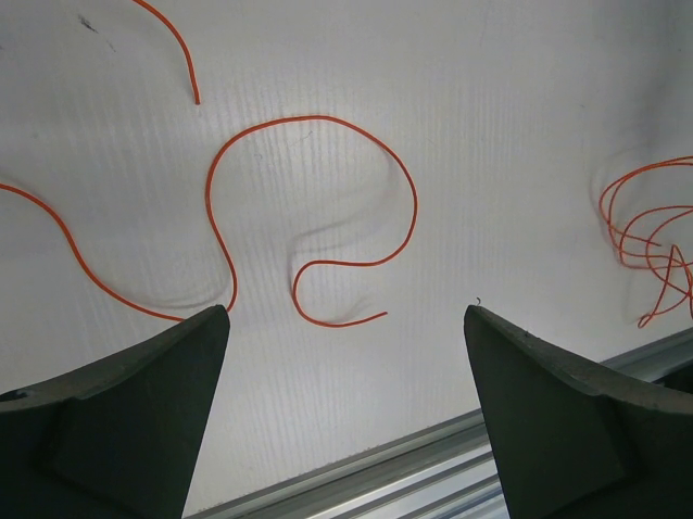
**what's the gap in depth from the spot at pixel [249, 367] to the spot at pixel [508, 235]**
around 49 mm

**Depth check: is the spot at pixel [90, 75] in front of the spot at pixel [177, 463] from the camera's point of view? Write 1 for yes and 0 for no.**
0

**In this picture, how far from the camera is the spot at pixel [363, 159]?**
around 238 mm

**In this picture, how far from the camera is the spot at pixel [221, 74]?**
around 199 mm

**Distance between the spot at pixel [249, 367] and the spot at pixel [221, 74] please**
around 157 mm

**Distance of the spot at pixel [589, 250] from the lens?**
around 334 mm

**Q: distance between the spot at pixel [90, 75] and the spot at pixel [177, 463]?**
around 162 mm

